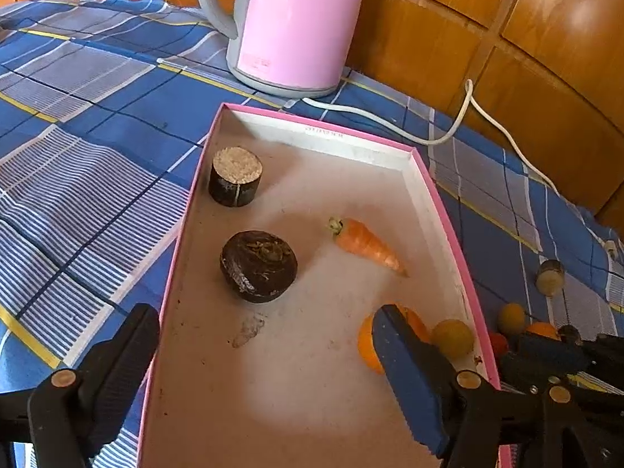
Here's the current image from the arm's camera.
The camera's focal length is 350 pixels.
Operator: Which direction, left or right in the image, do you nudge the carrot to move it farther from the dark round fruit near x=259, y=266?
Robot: Right.
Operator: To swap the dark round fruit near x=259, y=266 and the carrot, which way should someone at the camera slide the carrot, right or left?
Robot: Left.
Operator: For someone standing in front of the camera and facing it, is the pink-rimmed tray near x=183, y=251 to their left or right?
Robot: Right.
